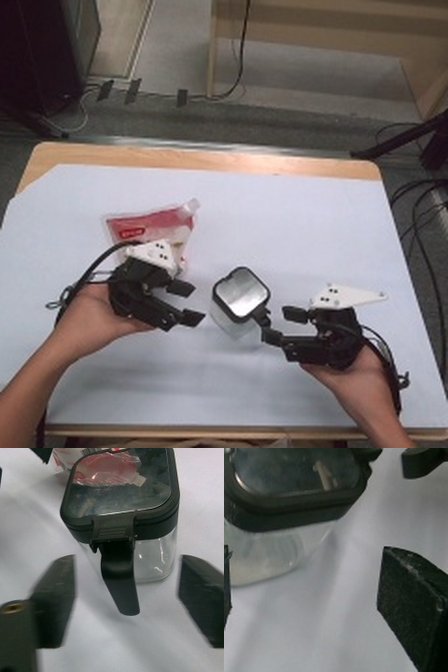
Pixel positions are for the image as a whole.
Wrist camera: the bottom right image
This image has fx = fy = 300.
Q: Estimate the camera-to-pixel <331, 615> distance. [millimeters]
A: About 207 millimeters.
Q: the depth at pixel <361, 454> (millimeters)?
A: About 158 millimeters.
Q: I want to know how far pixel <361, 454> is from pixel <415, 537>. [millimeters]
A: About 138 millimeters.
